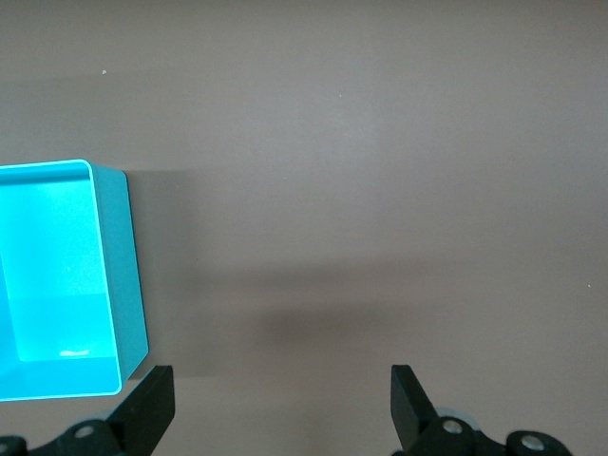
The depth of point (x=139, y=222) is 57.6 cm.
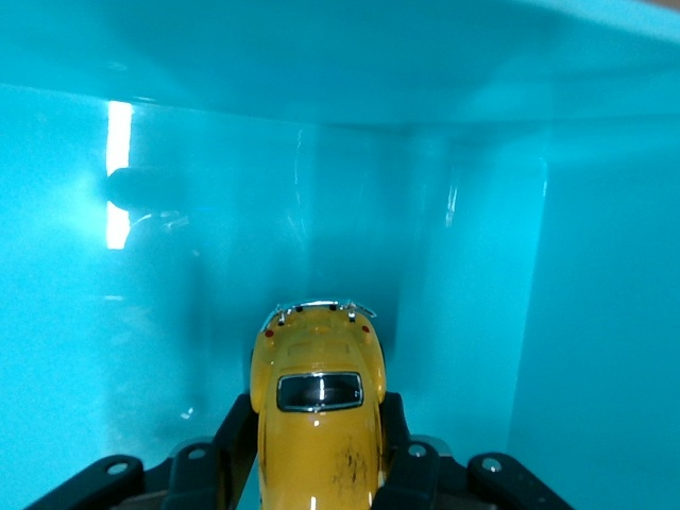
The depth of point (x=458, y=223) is 17.3 cm.
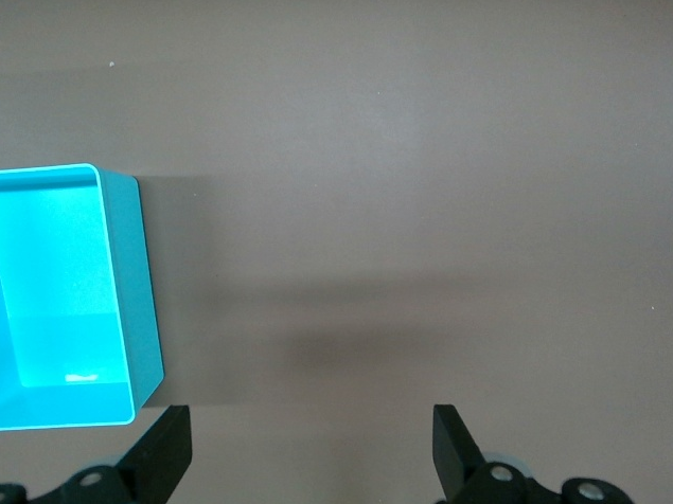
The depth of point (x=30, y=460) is 64.2 cm.
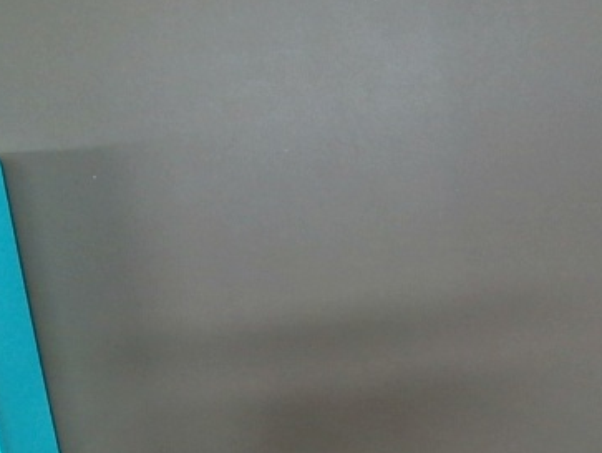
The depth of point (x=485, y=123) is 54.5 cm.
